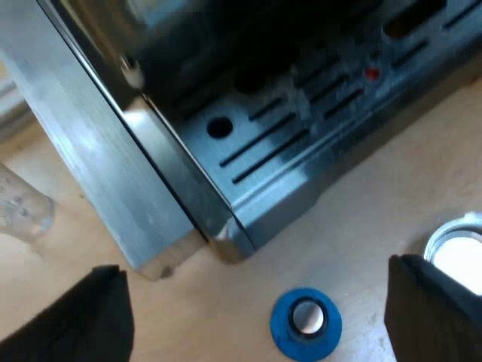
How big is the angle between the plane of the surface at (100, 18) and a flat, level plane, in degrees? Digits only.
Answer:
89
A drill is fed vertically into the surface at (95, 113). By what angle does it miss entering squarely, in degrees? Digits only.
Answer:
0
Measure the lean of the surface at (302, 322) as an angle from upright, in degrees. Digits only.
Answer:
65
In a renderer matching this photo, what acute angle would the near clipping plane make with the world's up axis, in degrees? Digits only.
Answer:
71
